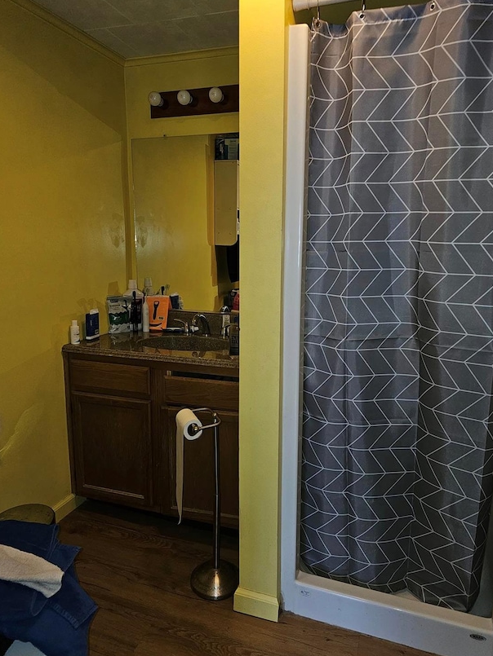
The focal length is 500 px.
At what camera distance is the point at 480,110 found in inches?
55.6

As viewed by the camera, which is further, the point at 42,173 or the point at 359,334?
the point at 42,173

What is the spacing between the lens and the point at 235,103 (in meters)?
2.49

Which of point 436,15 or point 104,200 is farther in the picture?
point 104,200

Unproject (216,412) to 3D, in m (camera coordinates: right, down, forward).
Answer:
(-0.13, 0.37, 2.14)

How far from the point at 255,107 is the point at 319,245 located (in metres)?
0.48

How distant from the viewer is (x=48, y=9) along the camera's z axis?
210 cm

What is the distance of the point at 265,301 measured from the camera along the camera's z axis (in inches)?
65.3

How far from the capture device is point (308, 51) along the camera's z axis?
5.07 feet

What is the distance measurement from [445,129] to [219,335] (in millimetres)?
1545

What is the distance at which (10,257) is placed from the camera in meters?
2.05

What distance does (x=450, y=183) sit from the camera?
1456 mm

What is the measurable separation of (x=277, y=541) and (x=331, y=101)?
1.52m

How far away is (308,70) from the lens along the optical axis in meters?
1.56

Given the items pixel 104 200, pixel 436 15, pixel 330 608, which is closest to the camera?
pixel 436 15

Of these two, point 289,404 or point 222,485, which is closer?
point 289,404

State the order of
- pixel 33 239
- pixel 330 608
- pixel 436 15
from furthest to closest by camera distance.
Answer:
pixel 33 239 → pixel 330 608 → pixel 436 15

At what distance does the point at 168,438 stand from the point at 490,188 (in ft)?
5.30

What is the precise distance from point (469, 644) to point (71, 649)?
1261 mm

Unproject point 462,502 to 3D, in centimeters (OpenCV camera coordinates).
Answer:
(69, 56, 160)

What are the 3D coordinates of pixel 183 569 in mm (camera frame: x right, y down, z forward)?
(-268, 1024, 2103)

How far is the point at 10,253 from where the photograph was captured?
2.05m

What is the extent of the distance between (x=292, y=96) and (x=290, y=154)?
6.9 inches
